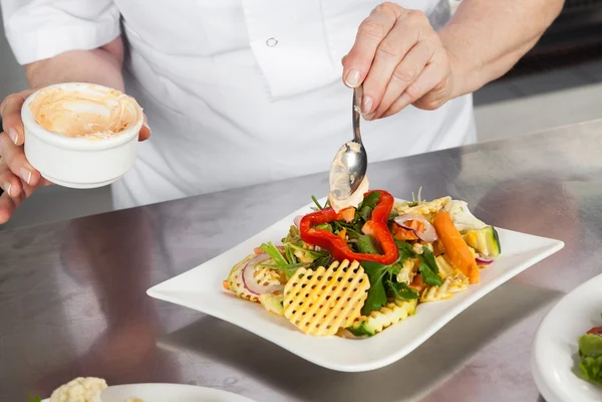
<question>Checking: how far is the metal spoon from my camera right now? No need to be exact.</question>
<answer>107 cm</answer>
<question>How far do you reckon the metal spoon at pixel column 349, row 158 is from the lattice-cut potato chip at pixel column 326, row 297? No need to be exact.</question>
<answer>14 cm</answer>
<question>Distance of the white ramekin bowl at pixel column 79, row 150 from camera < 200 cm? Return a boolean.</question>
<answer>true</answer>
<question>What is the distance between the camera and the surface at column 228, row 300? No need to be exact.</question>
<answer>103 cm</answer>
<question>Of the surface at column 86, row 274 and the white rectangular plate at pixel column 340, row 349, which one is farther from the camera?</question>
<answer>the surface at column 86, row 274</answer>
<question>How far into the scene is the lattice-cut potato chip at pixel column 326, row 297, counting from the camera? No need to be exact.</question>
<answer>99 cm</answer>
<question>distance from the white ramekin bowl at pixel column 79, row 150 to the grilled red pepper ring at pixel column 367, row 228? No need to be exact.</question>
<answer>24 cm</answer>
